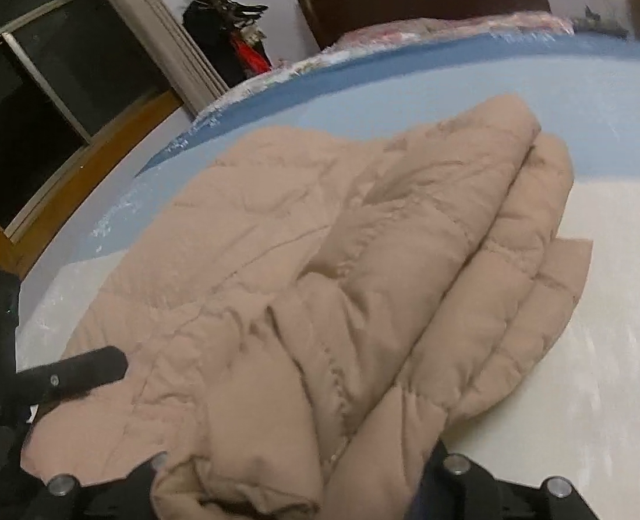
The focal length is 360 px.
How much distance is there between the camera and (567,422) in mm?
133

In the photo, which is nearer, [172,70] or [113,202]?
[113,202]

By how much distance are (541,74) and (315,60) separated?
78.3 centimetres

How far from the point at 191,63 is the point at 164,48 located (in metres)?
0.224

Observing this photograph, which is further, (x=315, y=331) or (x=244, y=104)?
(x=244, y=104)

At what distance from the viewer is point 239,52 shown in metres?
2.253

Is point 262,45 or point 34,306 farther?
point 262,45

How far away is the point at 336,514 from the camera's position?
0.062 m

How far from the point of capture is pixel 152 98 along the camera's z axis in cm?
195.6

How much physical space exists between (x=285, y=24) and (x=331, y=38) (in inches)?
17.11

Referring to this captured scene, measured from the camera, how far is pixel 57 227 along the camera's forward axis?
1.386m

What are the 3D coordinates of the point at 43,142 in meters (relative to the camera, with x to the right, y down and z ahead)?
(-1.436, -0.688, 1.404)

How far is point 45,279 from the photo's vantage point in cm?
129.2

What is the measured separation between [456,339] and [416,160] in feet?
0.197

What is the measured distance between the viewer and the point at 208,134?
86.7 cm

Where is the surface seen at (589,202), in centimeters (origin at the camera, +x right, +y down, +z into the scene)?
(20.6, -5.2, 21.6)

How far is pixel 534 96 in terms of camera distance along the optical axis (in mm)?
348

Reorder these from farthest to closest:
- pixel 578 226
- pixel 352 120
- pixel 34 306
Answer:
pixel 34 306, pixel 352 120, pixel 578 226

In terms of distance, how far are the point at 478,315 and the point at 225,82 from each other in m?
2.654

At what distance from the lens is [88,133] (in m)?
1.617

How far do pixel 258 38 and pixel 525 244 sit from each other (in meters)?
2.843

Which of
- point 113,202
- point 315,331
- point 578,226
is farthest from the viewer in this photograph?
point 113,202

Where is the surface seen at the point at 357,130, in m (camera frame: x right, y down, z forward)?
(0.050, -0.175, 0.456)
